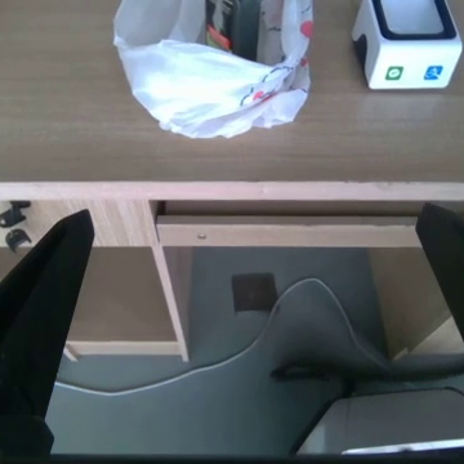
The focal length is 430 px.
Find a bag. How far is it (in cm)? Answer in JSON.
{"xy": [212, 94], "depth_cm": 41.4}
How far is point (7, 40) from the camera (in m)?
0.55
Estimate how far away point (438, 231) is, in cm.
11.8
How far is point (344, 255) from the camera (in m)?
1.17
